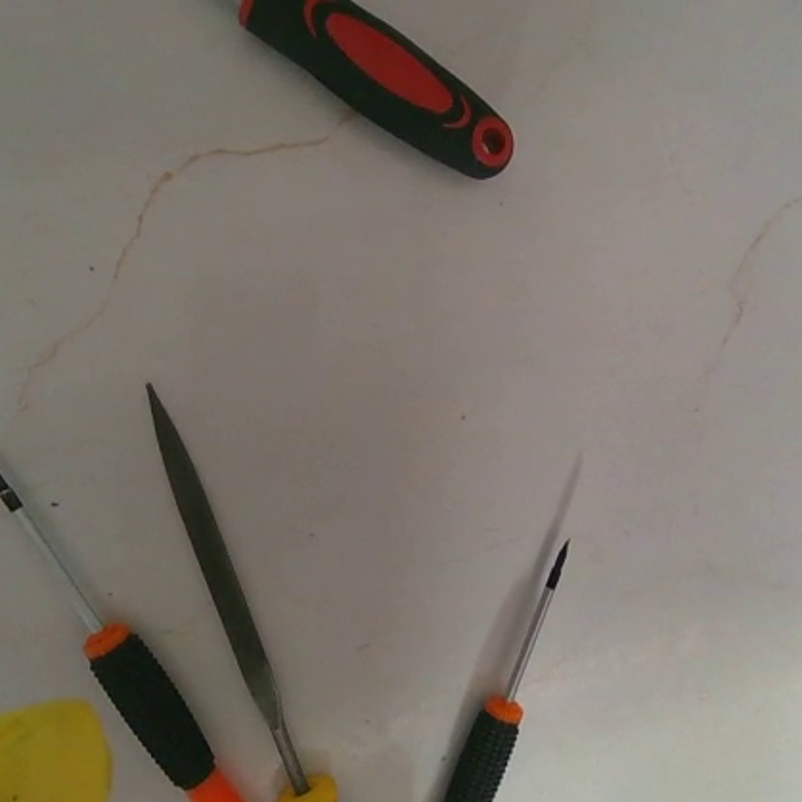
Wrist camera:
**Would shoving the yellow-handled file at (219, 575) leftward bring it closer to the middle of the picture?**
No.

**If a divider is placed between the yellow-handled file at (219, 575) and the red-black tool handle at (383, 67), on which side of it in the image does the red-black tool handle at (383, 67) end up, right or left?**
Right.

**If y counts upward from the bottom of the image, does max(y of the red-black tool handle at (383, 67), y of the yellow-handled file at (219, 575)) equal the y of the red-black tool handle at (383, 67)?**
Yes.

